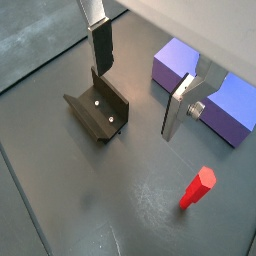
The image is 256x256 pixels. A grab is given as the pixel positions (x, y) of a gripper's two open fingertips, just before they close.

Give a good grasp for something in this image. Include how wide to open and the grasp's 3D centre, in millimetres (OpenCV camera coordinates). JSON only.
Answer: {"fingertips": [[187, 171], [210, 204]], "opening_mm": 43, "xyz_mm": [105, 64, 222]}

